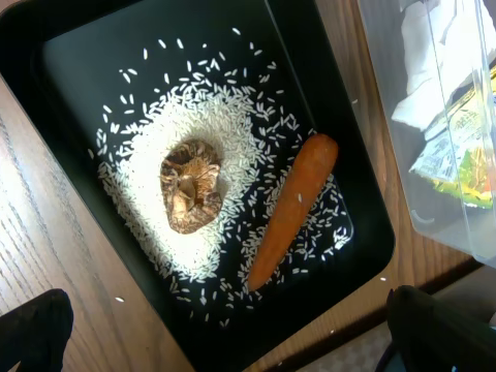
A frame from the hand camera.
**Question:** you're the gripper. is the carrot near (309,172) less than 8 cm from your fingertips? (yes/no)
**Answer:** no

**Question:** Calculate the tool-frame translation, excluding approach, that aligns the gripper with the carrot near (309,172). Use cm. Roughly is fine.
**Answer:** right 6 cm, down 3 cm

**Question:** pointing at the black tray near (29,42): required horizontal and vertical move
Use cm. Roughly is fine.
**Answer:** left 12 cm, up 6 cm

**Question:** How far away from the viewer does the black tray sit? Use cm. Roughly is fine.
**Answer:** 20 cm

